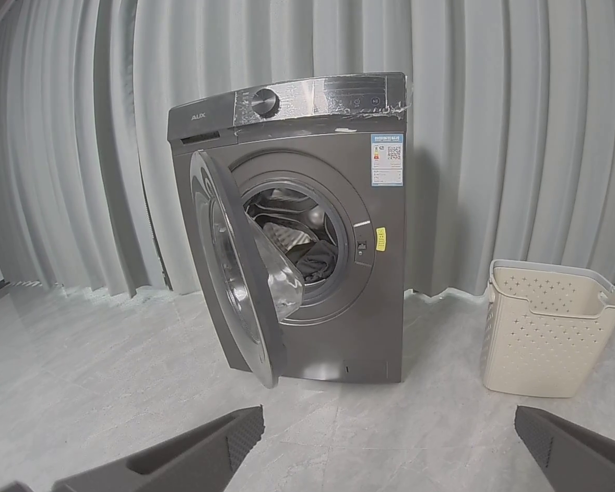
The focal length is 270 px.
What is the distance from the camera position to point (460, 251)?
1.137 m

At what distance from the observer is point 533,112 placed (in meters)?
0.806

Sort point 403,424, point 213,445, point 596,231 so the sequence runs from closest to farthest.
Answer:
1. point 213,445
2. point 403,424
3. point 596,231

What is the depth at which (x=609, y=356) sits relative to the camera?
551 mm

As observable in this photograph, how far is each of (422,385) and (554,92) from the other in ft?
4.277

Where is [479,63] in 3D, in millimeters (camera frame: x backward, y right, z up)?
(-836, 632, 765)

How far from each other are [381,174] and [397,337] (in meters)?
0.436

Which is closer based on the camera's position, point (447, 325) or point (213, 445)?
point (213, 445)

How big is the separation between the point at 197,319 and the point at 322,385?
806mm

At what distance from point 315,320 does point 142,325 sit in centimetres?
111.1

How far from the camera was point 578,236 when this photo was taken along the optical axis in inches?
34.63

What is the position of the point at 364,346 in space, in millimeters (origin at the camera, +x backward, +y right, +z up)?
(-727, 154, -286)

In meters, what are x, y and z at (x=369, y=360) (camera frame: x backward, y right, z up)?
(-0.739, 0.173, -0.338)

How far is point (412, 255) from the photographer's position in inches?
46.67

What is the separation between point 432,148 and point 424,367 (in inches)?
34.02

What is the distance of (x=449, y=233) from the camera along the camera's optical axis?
1110 millimetres

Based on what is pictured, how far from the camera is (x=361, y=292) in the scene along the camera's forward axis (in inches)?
26.58

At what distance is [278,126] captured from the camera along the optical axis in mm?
597

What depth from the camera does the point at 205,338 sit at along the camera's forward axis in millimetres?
1176

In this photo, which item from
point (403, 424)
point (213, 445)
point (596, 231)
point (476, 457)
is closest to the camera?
point (213, 445)

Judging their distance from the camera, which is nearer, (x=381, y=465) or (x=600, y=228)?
(x=381, y=465)

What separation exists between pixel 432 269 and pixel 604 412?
3.015ft

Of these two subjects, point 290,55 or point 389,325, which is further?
point 290,55
